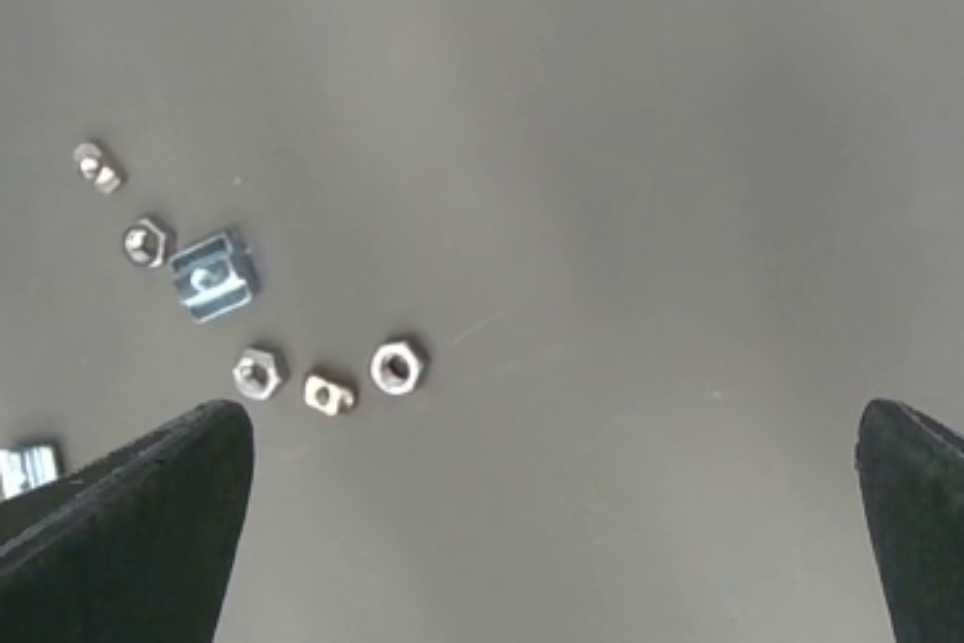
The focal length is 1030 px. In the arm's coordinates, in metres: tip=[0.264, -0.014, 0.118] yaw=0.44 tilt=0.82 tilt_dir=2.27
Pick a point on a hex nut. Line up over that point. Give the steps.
Hex nut: at (150, 236)
Spot straight below the gripper: (673, 329)
Gap right in the image ~ -0.146 m
Gap up in the image ~ 0.020 m
Image right, in the arm's axes = (cos(yaw), sin(yaw)) = (cos(0.44), sin(0.44)) = (0.905, 0.426)
Image up, in the arm's axes = (-sin(yaw), cos(yaw)) = (-0.426, 0.905)
Move = gap right * image right + gap up * image up = -0.146 * (0.905, 0.426) + 0.020 * (-0.426, 0.905) = (-0.141, -0.044) m
Target = tip + move = (0.264, -0.014) + (-0.141, -0.044) = (0.123, -0.058) m
Distance to move = sqrt((-0.141)**2 + (-0.044)**2) = 0.148 m
Already lined up (within 0.02 m)? 0.148 >= 0.02, so no
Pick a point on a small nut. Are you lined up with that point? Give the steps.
Small nut: at (259, 372)
Spot straight below the gripper: (673, 329)
Gap right in the image ~ -0.114 m
Gap up in the image ~ -0.017 m
Image right, in the arm's axes = (cos(yaw), sin(yaw)) = (cos(0.44), sin(0.44)) = (0.905, 0.426)
Image up, in the arm's axes = (-sin(yaw), cos(yaw)) = (-0.426, 0.905)
Move = gap right * image right + gap up * image up = -0.114 * (0.905, 0.426) + (-0.017) * (-0.426, 0.905) = (-0.096, -0.064) m
Target = tip + move = (0.264, -0.014) + (-0.096, -0.064) = (0.168, -0.078) m
Distance to move = sqrt((-0.096)**2 + (-0.064)**2) = 0.115 m
Lined up (within 0.02 m)? 0.115 >= 0.02, so no
